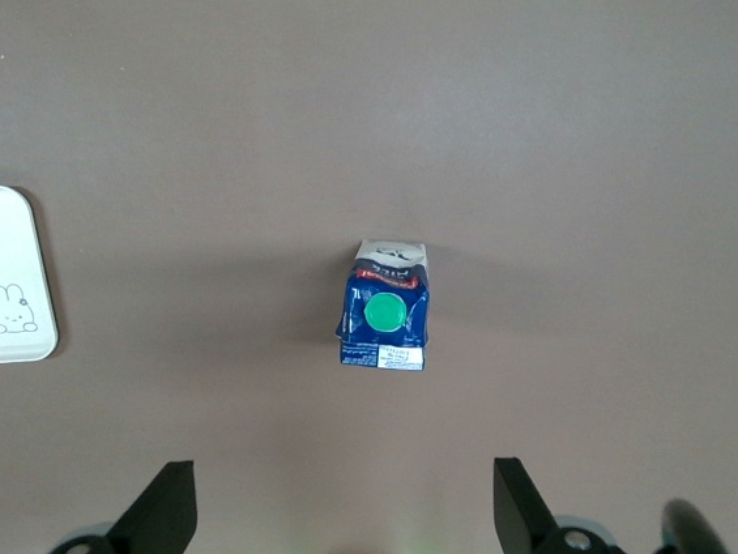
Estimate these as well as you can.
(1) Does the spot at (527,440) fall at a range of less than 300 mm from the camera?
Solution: No
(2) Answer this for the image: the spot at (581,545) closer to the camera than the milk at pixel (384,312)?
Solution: Yes
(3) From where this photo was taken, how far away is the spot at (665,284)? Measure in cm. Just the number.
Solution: 60.1
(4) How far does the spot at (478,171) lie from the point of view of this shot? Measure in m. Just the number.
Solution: 0.586
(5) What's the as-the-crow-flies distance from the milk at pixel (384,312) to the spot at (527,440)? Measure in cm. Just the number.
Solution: 35.8
